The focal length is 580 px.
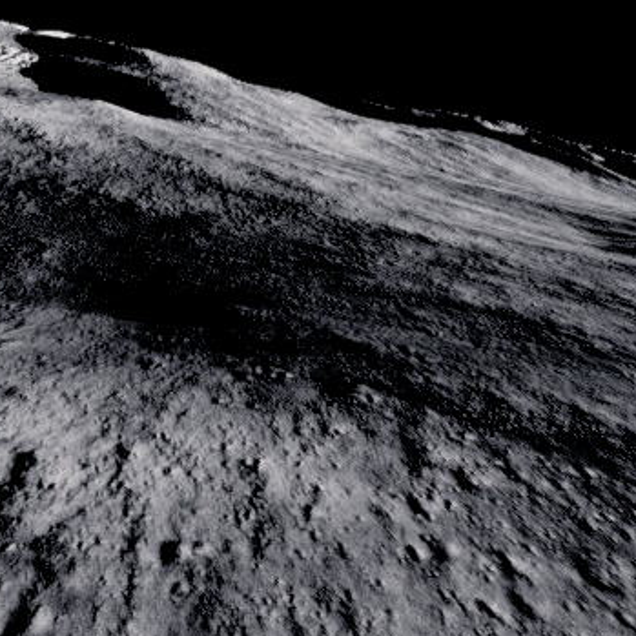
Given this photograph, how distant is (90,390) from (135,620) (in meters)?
13.9

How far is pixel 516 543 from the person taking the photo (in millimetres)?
16526

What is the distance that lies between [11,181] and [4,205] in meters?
8.77

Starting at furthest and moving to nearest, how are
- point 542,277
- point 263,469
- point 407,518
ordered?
1. point 542,277
2. point 263,469
3. point 407,518

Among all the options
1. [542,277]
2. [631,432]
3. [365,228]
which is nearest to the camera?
[631,432]

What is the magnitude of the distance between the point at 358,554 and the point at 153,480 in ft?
20.9

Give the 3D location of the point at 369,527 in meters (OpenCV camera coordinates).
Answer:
(1.36, 5.34, 16.48)

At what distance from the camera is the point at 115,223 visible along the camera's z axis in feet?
198

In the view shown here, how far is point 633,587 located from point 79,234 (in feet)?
173

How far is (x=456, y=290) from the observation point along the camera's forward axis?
46.8 metres

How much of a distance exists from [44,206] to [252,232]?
23010 mm

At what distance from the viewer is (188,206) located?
232 ft

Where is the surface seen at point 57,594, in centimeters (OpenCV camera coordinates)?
(-523, 541, 1291)

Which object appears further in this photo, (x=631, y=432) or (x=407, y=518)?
(x=631, y=432)

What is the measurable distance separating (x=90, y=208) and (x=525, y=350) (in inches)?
1978

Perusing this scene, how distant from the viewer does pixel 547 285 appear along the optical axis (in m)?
52.4

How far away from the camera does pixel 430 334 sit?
35664mm

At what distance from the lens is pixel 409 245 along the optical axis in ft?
213

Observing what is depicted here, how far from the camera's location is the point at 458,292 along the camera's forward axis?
4624cm

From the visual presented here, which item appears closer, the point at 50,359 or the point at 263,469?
the point at 263,469

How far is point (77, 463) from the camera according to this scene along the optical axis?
60.6 ft

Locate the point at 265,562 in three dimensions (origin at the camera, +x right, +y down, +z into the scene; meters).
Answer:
(-1.21, 5.48, 14.67)
